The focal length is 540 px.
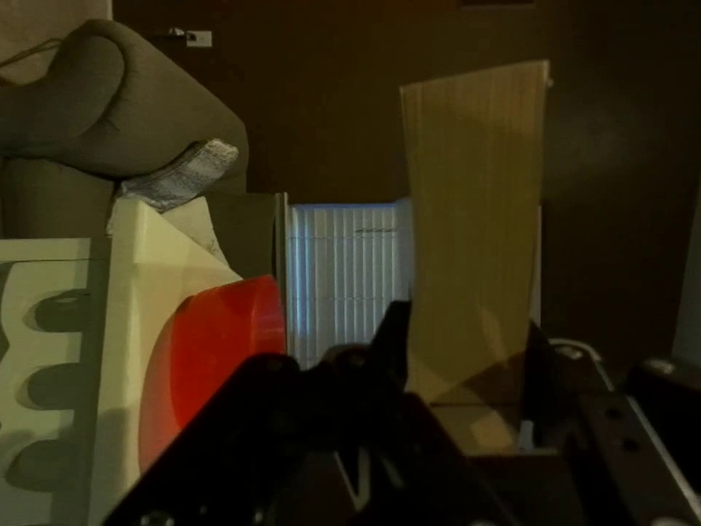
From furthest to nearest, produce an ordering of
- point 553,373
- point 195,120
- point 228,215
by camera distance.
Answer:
1. point 228,215
2. point 195,120
3. point 553,373

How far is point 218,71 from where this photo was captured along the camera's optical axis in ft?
8.03

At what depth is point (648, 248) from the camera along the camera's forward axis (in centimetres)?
226.0

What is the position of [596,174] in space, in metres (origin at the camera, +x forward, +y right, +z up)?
(2.276, 1.048, 0.378)

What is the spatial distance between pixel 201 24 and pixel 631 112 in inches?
76.46

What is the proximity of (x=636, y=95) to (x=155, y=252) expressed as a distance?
2499mm

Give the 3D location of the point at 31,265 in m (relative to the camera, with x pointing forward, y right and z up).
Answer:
(0.291, -0.172, -0.001)

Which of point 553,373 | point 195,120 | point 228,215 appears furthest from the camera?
point 228,215

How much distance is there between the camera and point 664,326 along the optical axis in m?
2.27

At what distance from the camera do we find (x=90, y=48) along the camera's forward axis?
135.5cm

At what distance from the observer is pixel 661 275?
7.412 feet

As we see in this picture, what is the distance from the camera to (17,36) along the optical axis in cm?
186.8

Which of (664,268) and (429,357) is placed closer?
(429,357)

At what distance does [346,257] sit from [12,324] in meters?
2.20

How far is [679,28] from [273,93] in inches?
69.82

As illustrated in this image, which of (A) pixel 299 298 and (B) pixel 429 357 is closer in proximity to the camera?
(B) pixel 429 357

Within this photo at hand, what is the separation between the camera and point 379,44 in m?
2.40

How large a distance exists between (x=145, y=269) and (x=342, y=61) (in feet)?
7.62

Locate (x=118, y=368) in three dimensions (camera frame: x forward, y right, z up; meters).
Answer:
(0.256, -0.111, -0.050)

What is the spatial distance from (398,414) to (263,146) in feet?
7.95

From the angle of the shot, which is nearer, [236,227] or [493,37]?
[236,227]

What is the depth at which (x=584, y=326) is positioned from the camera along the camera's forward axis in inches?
90.43

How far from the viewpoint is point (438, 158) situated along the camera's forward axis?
0.13m
